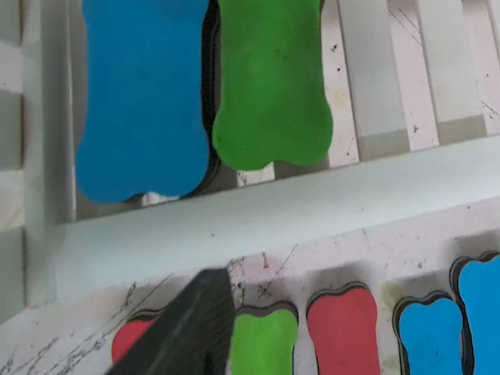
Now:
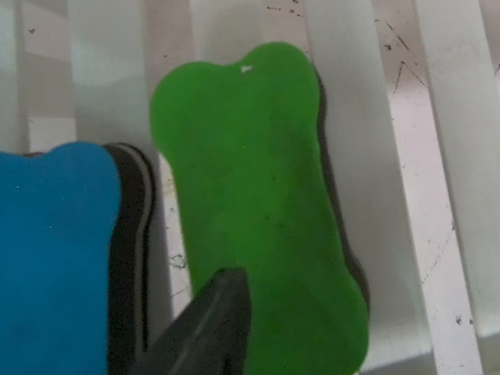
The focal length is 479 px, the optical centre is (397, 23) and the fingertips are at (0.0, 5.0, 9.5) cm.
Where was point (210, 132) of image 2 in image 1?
out of view
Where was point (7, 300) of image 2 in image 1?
[134, 54]
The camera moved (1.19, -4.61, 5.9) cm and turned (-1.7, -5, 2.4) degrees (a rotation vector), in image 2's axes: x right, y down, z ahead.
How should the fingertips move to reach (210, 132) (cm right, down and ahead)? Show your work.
Same point in image 1: out of view, so can't triangulate
Estimated depth ≈ 10.8 cm
Right of the camera ≈ -4.2 cm
Down from the camera ≈ 2.3 cm
Offset = (right, down, depth) - fingertips = (-4.2, 2.3, 10.8) - (0.0, 5.0, 9.5) = (-4.2, -2.7, 1.3) cm
If I closed now, would that point be between the fingertips? no
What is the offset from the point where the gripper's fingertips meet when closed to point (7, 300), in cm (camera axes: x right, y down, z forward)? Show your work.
Same point in image 1: (134, 54)
Lens distortion: small
Without the rotation = (134, 54) rotated by (1.7, 5, -2.4) degrees = (188, 48)
Disparity in y = 48 - 300 = -252 px
Pixels from centre = 48 - 23 = 25 px
Depth = (focal length * move down - pixels from centre * move ahead) / disparity = (479 * (-4.61) - 25 * 5.9) / (-252) = (-2208.19 - 147.5) / (-252) = -2355.69 / (-252) = 9.3 cm
Right of the camera ≈ -7.5 cm
Down from the camera ≈ 5.1 cm
Offset = (right, down, depth) - fingertips = (-7.5, 5.1, 9.3) - (0.0, 5.0, 9.5) = (-7.5, 0.1, -0.2) cm
If I closed now, would that point be between the fingertips? no
